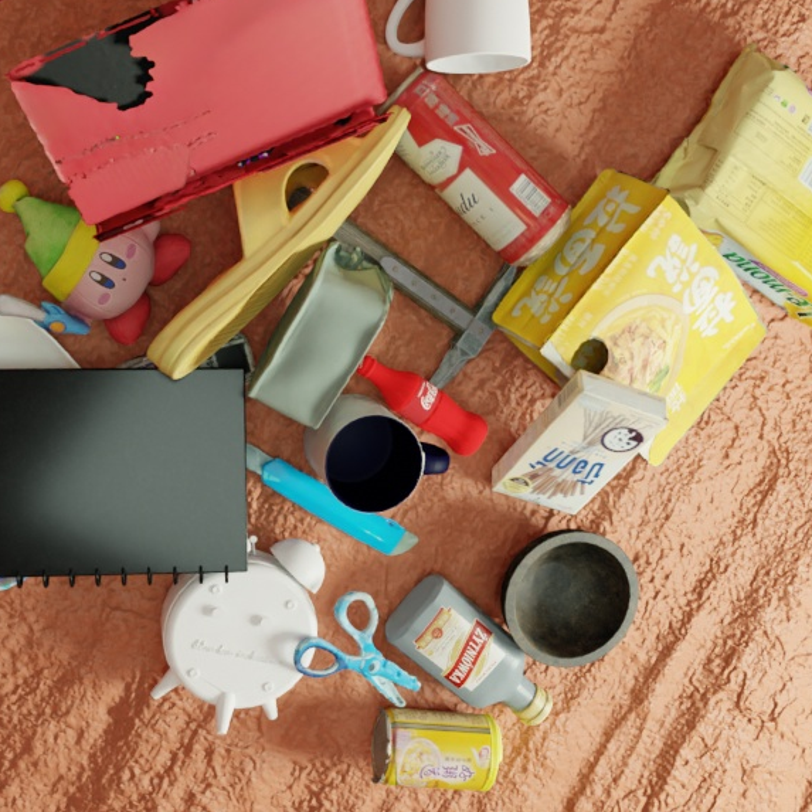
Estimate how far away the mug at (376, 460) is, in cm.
104.8
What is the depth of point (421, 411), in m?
1.043
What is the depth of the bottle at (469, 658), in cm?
113.4
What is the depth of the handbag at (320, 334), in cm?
99.8
